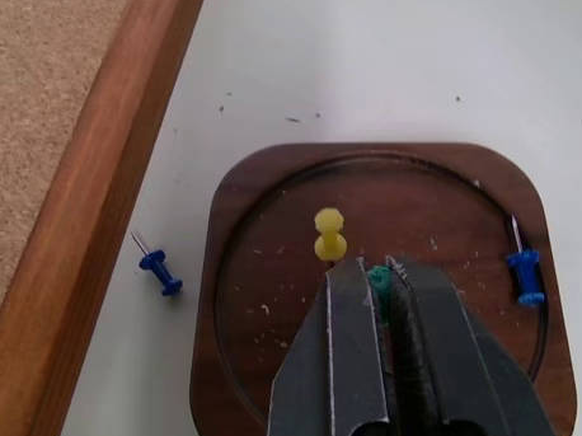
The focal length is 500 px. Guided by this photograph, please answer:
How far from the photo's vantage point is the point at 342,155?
14.8 centimetres

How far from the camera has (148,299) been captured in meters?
0.14

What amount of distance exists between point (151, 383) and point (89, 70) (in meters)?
0.10

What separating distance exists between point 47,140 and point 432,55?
130 mm

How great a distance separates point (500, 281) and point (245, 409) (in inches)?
2.87

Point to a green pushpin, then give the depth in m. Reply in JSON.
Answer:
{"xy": [380, 282], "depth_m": 0.087}

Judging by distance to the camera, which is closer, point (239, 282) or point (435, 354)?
point (435, 354)

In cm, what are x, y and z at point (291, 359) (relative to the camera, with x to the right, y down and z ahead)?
(0.0, 1.9, 6.8)

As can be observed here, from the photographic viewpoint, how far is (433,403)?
0.195 ft

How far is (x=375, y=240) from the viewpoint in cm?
13.4

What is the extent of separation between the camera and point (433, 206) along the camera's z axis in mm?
138

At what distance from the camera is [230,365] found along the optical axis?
12.4cm

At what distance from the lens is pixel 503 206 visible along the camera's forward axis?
13.6cm

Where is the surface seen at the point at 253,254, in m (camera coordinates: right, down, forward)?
(-0.010, 0.010, 0.136)

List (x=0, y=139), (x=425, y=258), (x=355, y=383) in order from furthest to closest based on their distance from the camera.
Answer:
(x=0, y=139) → (x=425, y=258) → (x=355, y=383)

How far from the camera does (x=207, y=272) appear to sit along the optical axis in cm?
13.4

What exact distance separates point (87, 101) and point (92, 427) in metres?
0.10

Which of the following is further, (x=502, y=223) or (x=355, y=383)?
(x=502, y=223)

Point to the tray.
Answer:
(273, 364)
